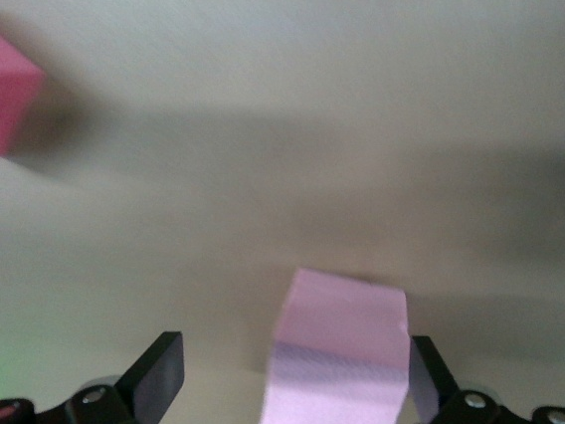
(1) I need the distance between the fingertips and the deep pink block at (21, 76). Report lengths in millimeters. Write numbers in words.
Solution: one hundred eighty-two millimetres
